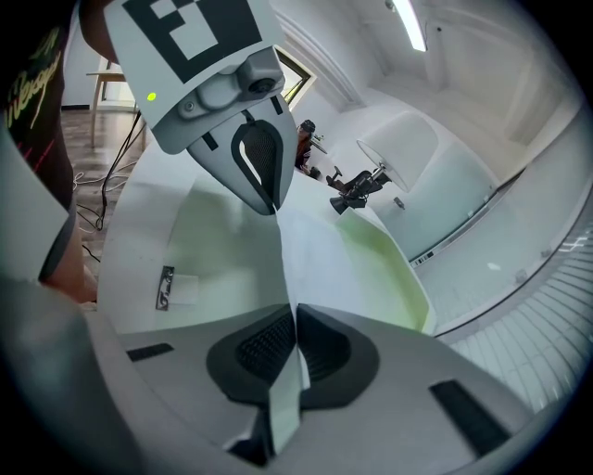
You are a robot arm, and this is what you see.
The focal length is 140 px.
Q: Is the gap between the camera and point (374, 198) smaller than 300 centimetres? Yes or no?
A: Yes.
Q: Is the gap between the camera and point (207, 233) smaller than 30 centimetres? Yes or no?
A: Yes.
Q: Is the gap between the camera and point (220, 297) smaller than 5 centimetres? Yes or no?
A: No.
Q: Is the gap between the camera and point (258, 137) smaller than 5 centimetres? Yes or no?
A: No.
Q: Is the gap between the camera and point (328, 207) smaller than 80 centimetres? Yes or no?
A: Yes.
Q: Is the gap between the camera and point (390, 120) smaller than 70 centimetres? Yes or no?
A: Yes.
